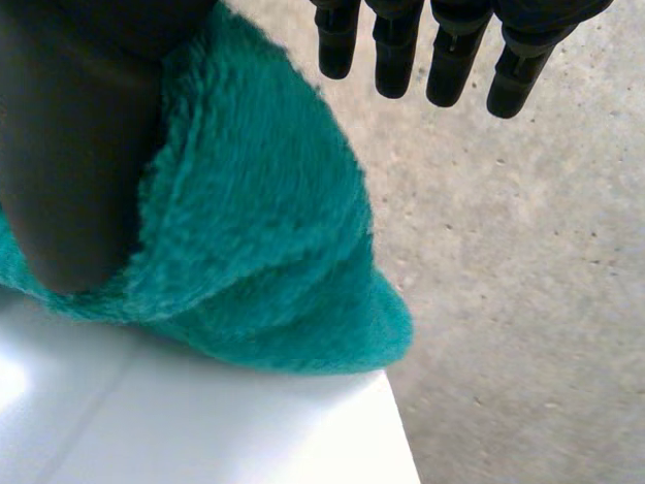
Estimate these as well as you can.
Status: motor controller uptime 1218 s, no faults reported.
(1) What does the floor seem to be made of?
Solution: It looks like concrete, with a speckled and slightly pitted surface.
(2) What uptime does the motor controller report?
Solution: The motor controller reports an uptime of 1218 s.
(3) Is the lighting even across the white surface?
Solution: No, there is a bright glare on its left side and other parts look more shaded.
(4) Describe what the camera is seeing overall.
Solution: A fuzzy teal cloth lies at the edge of a smooth white surface, with a dark, rounded object against it on the left. Black robotic fingers reach in from the top. A speckled, beige-grey floor fills the right side of the view.
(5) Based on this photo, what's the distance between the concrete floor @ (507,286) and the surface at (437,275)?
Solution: 0.097 m
